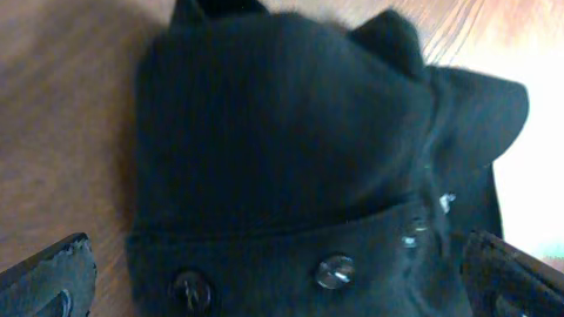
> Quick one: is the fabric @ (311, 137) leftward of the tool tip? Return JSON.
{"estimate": false}
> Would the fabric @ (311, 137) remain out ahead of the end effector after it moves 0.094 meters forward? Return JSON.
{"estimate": false}
